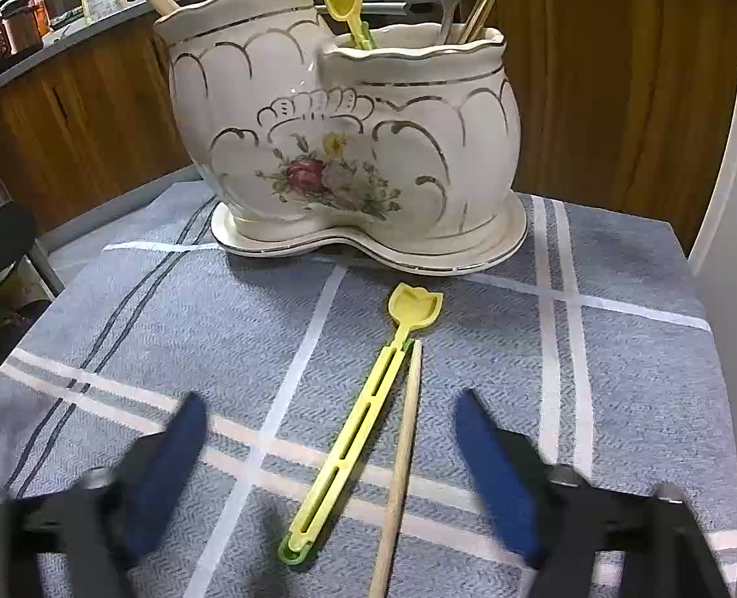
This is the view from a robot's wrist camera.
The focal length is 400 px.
Find the ceramic holder. Give the pixel, then the depth in inches. (Use "n/a" if it's out of view.)

(x=352, y=145), 6.1 inches

Q: distance between the surface at (x=302, y=472) and the surface at (x=186, y=244)? Measure in inches.

Around 7.5 inches.

is the striped cloth near (x=624, y=391) closer than 4 inches to the camera
(Use "n/a" if it's out of view.)

No.

What's the camera depth reading for the surface at (x=578, y=349)? Measure in inches.

Around 6.6 inches.

Find a wooden chopstick. Give the pixel, then the depth in inches. (Use "n/a" if it's out of view.)

(x=391, y=514), 5.0 inches

